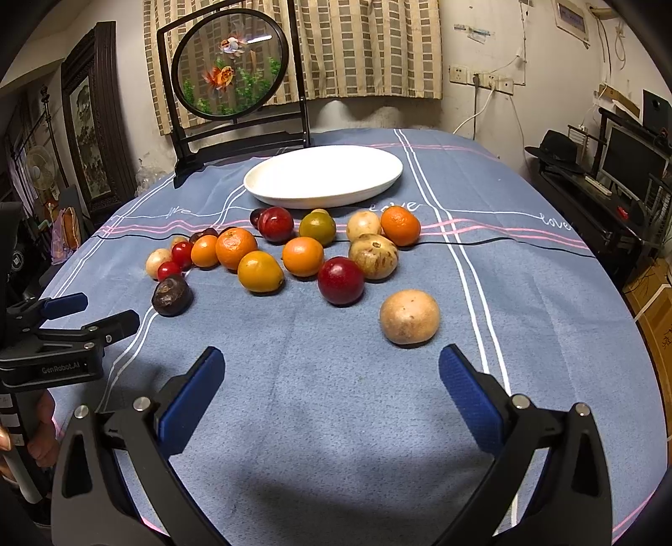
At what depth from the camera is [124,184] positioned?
1142 millimetres

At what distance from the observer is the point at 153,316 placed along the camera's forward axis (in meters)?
0.219

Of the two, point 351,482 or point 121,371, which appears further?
point 121,371

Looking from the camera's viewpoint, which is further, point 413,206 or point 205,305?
point 413,206

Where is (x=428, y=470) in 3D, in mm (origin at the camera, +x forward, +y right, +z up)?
(109, 55, -113)

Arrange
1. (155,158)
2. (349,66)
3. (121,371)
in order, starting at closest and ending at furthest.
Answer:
(121,371) → (349,66) → (155,158)

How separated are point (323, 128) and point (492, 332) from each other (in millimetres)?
1200

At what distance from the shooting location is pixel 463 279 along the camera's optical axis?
214mm

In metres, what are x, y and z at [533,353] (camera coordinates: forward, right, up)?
(0.148, 0.154, -0.061)

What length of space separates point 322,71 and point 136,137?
48.85 inches

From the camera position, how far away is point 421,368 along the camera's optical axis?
163 mm

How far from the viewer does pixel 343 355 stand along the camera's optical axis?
0.177 m

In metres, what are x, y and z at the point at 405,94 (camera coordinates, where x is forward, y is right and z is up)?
(0.815, 0.288, 0.712)

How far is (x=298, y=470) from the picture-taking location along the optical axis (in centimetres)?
11.8

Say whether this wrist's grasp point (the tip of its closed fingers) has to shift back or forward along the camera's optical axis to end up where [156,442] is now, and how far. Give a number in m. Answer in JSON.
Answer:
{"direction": "back", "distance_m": 0.079}

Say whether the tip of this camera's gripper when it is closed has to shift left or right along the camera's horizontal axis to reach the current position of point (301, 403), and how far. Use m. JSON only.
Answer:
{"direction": "left", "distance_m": 0.021}

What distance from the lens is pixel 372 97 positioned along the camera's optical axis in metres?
0.961

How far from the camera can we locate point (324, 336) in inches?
7.51

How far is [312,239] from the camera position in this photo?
9.46 inches

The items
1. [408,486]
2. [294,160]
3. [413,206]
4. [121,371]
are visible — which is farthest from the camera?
[294,160]

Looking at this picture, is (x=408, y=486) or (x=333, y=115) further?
(x=333, y=115)

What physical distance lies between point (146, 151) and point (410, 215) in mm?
1737

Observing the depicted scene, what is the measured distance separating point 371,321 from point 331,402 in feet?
0.237

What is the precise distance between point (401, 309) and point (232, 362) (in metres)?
0.131

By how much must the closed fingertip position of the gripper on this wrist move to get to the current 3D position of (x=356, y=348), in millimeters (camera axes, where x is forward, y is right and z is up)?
(52, 16, -17)

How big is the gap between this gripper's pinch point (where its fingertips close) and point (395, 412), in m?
0.064

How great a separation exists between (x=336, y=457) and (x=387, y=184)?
0.311 meters
